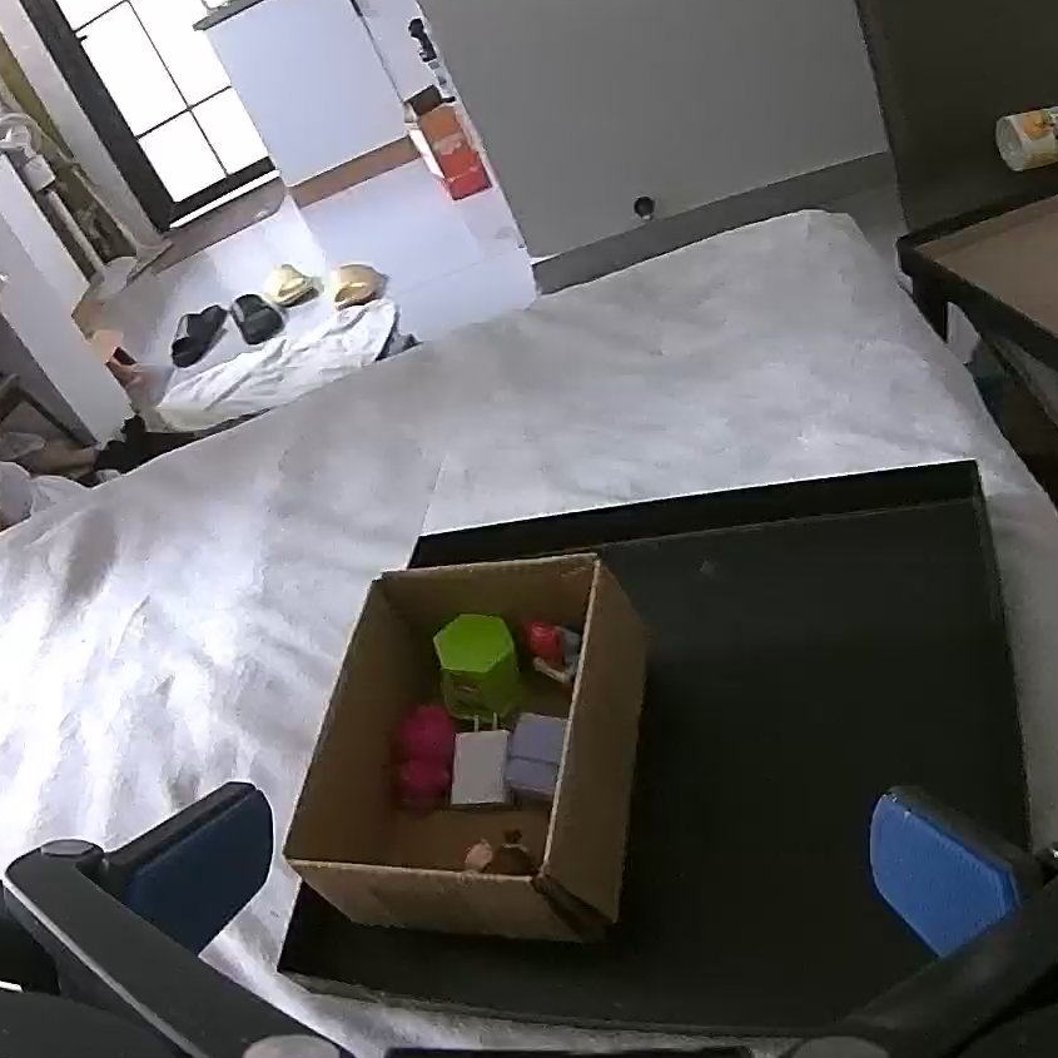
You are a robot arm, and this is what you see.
(1) Okay, the box @ (433,890) versus the shallow black tray @ (824,625): which one's closer to the camera?
Solution: the box
(2) Looking at the picture, what's the actual width of the box @ (433,890) (inches)? Round it.
Solution: 7 in
